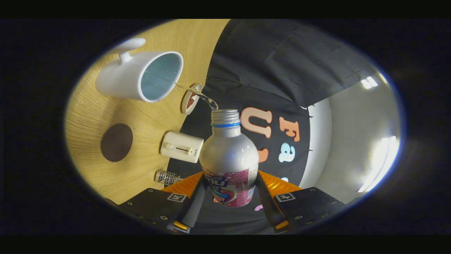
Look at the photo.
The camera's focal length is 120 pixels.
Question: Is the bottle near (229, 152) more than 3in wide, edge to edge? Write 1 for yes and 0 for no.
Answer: 0

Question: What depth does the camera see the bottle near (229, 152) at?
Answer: 4.1in

